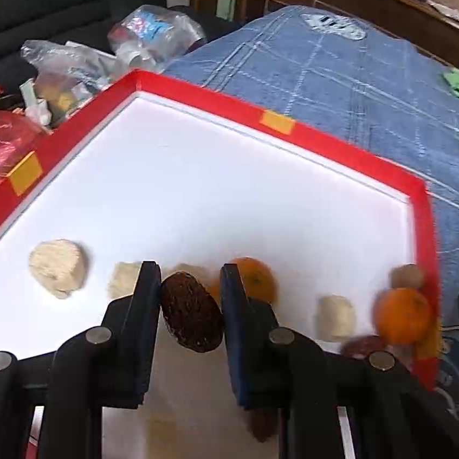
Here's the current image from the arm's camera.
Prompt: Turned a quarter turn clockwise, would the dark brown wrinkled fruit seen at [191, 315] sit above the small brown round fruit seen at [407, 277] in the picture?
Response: yes

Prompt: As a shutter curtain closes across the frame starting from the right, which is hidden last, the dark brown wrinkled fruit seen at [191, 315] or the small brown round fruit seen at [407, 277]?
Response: the dark brown wrinkled fruit

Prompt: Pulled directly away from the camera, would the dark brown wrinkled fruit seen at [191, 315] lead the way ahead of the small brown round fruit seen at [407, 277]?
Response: no

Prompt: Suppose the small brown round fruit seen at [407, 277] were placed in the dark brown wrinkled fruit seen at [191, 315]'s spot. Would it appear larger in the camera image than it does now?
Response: yes

